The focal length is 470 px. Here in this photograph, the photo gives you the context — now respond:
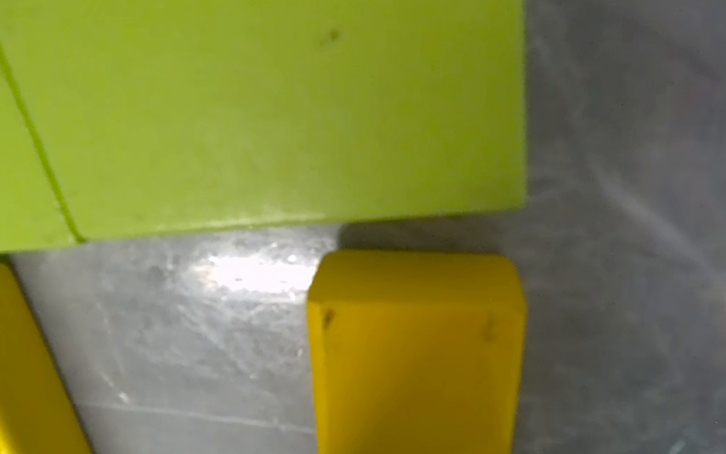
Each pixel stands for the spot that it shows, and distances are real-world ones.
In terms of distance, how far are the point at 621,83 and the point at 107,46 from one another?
2.54 inches

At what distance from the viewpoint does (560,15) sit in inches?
2.40

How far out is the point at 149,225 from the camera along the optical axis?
0.066 metres

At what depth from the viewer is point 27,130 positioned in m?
0.064

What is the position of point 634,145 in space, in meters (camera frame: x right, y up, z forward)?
(0.038, 0.011, 0.065)

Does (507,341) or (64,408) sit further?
(64,408)

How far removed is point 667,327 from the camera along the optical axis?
73 millimetres

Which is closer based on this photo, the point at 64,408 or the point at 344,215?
the point at 344,215

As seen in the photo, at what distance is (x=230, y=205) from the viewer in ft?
0.207

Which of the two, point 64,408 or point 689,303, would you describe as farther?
point 64,408

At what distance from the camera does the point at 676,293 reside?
71 mm

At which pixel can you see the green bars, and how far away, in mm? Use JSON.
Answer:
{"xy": [255, 72], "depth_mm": 56}

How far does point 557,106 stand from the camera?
65 mm

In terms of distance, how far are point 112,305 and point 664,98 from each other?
0.096 metres

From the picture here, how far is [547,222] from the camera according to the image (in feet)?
0.232

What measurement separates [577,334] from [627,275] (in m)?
0.012

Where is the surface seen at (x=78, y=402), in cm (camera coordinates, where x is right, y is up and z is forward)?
(-5.9, -3.5, 10.2)
